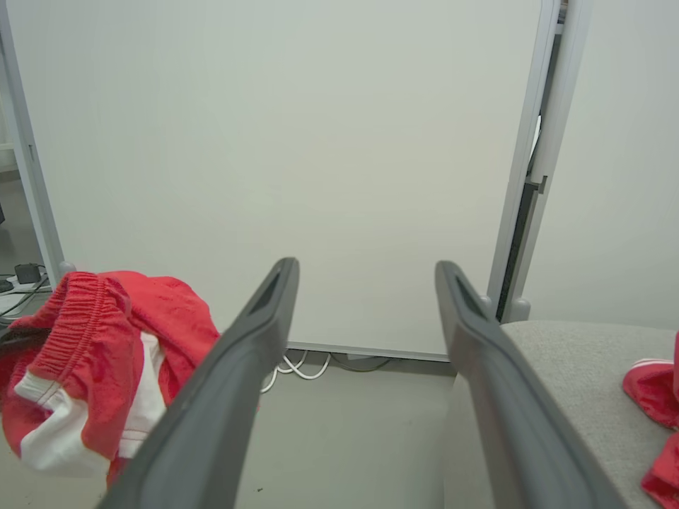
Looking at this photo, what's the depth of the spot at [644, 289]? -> About 65.5 centimetres from the camera.
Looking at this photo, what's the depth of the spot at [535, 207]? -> About 63.3 centimetres from the camera.
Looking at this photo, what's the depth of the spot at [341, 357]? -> About 89.7 centimetres from the camera.
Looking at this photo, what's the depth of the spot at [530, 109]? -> About 57.2 centimetres from the camera.
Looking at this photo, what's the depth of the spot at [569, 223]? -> About 63.4 centimetres from the camera.
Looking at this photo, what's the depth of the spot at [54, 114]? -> About 71.6 centimetres from the camera.
